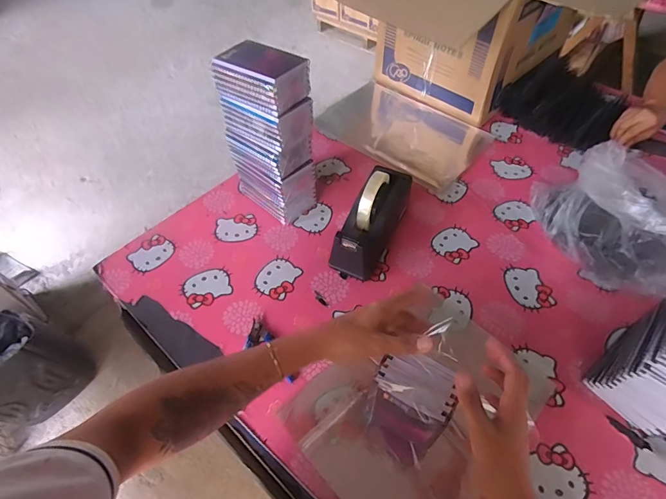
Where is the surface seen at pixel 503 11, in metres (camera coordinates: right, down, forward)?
(0.335, -0.468, 0.768)

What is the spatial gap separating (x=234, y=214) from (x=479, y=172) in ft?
1.78

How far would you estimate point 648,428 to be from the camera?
1.719ft

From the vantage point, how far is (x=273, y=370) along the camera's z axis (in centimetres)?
43.1

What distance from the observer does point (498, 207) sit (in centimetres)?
80.5

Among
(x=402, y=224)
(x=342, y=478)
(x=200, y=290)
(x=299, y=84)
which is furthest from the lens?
(x=402, y=224)

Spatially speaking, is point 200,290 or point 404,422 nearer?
point 404,422

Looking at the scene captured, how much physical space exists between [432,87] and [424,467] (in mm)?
868

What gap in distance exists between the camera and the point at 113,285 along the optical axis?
0.71 meters

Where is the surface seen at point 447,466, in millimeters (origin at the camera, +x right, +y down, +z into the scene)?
(150, 284, 513)

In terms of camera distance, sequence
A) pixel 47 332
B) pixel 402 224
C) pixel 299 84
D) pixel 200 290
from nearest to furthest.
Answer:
pixel 299 84 → pixel 200 290 → pixel 402 224 → pixel 47 332

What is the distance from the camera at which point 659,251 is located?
0.63m

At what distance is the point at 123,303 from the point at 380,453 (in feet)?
1.60

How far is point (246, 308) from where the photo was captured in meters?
0.67

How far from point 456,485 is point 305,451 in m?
0.20

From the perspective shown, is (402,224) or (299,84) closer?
(299,84)

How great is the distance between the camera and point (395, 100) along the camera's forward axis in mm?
1125

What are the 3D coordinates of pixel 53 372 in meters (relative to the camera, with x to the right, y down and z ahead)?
(-0.945, 0.415, 1.320)

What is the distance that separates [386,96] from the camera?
1144mm

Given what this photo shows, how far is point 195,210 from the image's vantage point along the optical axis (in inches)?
31.76

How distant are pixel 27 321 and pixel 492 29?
1583 mm

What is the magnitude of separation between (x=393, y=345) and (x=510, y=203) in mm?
522
